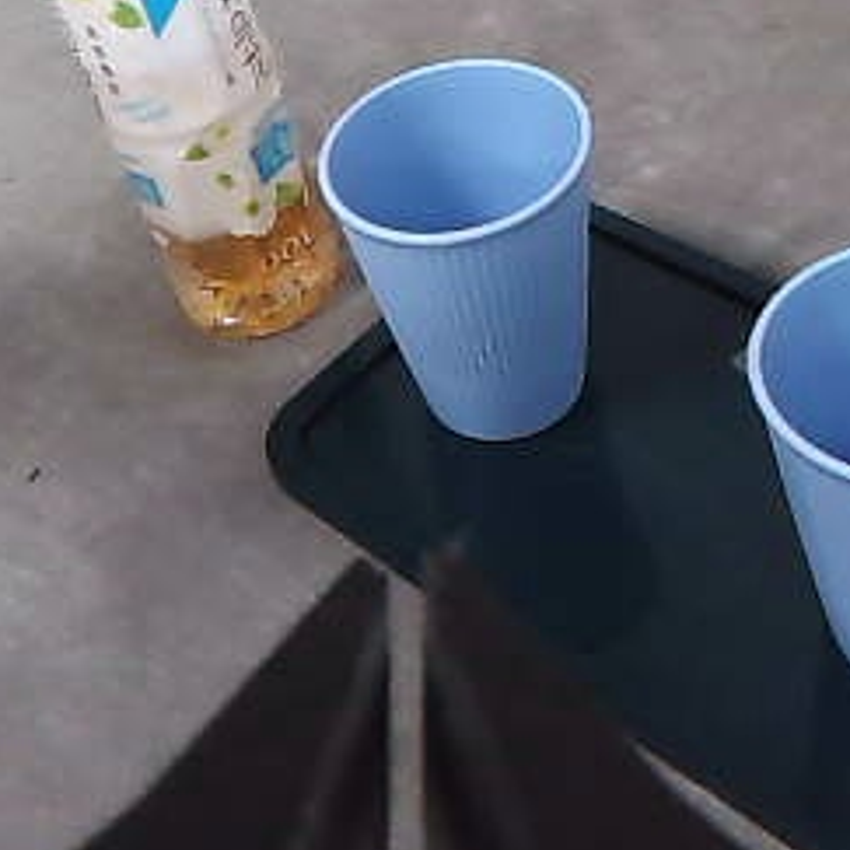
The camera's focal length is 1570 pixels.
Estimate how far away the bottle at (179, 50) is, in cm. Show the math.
Actual span ≈ 5.5 cm
Endpoints: (93, 85), (252, 21)
Span in the image = √((252 - 93)² + (85 - 21)²) = 171 px
Depth = focal length × actual span / span in the image = 1570 × 5.5 / 171 = 50.5 cm
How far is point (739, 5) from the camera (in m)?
0.666
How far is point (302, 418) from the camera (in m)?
0.541
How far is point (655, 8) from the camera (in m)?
0.678
